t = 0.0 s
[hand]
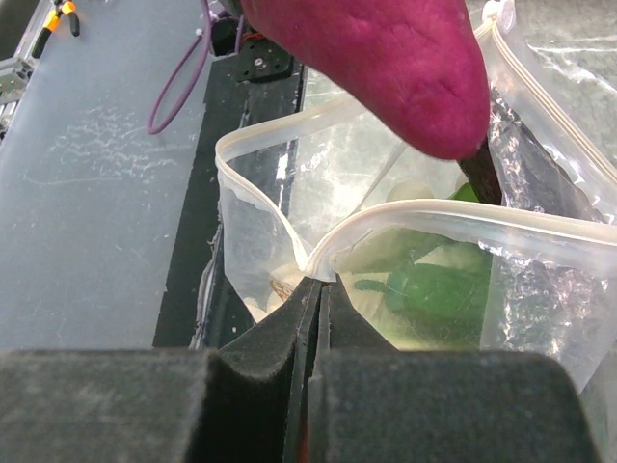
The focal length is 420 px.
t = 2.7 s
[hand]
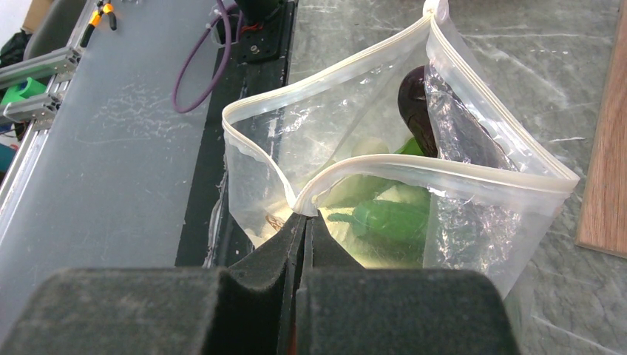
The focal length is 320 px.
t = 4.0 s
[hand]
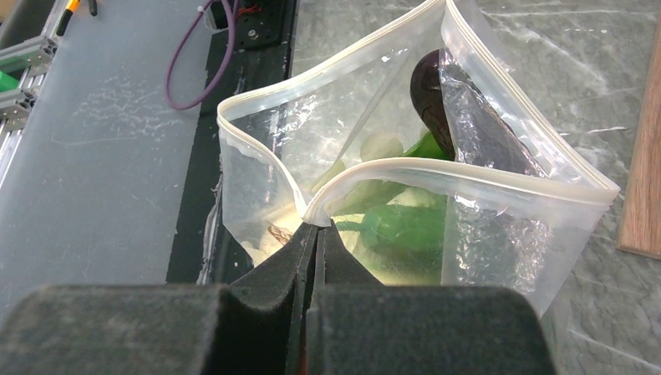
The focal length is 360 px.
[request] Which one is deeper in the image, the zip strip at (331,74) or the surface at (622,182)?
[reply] the surface at (622,182)
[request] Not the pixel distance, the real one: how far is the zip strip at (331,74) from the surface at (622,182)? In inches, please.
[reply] 9.8 in
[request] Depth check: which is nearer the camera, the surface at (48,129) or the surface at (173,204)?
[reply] the surface at (173,204)
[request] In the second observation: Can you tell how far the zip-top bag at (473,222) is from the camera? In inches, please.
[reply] 5.2 in
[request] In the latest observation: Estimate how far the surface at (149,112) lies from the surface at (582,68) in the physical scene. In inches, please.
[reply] 20.5 in
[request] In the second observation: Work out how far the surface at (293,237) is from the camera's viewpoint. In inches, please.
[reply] 4.2 in
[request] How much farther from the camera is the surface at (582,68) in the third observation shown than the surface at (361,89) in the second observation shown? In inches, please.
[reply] 4.8 in
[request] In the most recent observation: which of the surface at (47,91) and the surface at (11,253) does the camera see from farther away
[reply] the surface at (47,91)
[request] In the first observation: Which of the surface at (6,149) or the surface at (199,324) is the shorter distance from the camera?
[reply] the surface at (199,324)
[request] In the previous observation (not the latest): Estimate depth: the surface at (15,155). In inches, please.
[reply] 24.7 in
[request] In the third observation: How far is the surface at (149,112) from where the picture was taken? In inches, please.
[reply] 20.1 in
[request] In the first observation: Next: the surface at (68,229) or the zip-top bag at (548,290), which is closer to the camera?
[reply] the zip-top bag at (548,290)
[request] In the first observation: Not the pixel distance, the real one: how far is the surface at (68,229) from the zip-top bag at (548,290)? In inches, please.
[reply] 21.3 in
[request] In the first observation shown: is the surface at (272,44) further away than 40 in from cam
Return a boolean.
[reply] false
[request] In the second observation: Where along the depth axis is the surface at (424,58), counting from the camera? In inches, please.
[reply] 7.5 in
